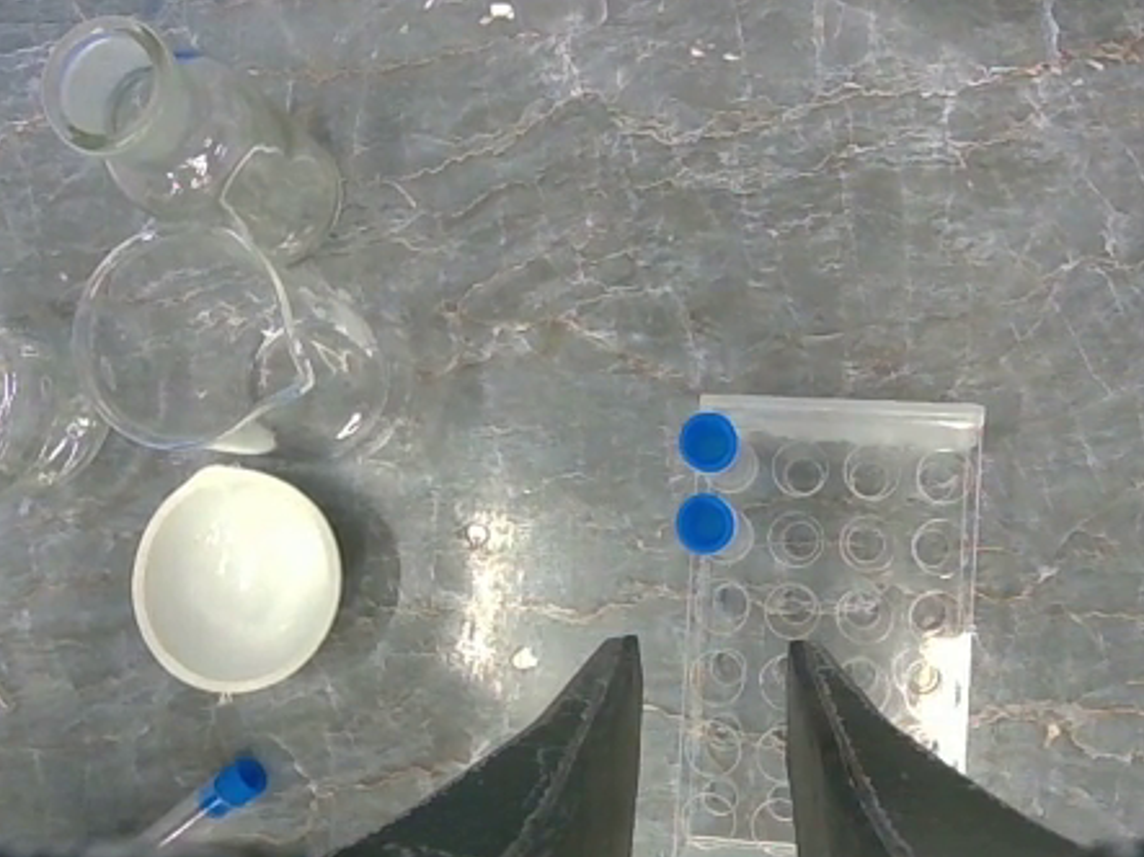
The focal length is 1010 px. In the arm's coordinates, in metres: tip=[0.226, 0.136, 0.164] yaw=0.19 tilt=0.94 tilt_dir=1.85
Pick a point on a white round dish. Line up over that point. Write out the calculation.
White round dish: pixel (241, 556)
Spot straight below the gripper: (779, 625)
Gap right in the image ≈ -0.160 m
Gap up in the image ≈ 0.021 m
Image right, in the arm's axes = (cos(yaw), sin(yaw)) = (cos(0.19), sin(0.19)) = (0.982, 0.189)
Image up, in the arm's axes = (-sin(yaw), cos(yaw)) = (-0.189, 0.982)
Move = gap right · image right + gap up · image up = -0.160 · (0.982, 0.189) + 0.021 · (-0.189, 0.982) = (-0.161, -0.010) m
New position = tip + move = (0.226, 0.136) + (-0.161, -0.010) = (0.065, 0.126) m
Length of the move = √((-0.161)² + (-0.010)²) = 0.161 m
Already lined up (within 0.02 m)? 0.161 ≥ 0.02, so no
